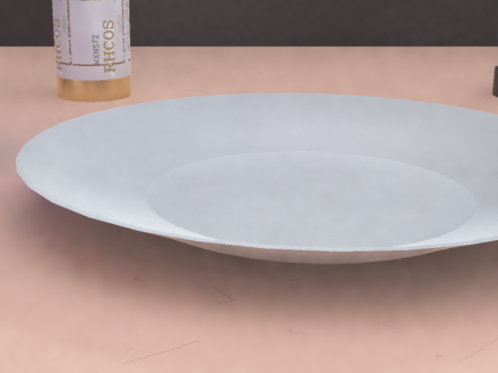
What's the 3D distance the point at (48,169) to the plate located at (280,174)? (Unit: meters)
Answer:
I get 0.115 meters.
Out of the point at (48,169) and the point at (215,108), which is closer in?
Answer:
Closer: the point at (48,169)
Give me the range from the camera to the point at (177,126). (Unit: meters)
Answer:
Looks like 0.486 meters.
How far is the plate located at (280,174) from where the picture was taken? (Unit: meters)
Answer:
Its depth is about 0.439 meters.
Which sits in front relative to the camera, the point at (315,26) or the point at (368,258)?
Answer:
Should be the point at (368,258).
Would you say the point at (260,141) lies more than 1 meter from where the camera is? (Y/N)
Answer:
N
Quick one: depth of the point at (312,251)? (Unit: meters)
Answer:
Somewhere near 0.287 meters.
